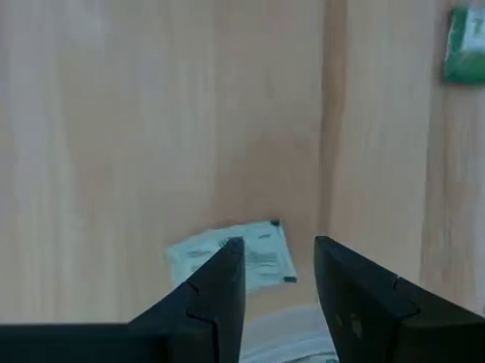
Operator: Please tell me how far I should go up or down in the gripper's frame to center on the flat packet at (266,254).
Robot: 0.9in down
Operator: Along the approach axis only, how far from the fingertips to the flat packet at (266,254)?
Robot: 1.3in
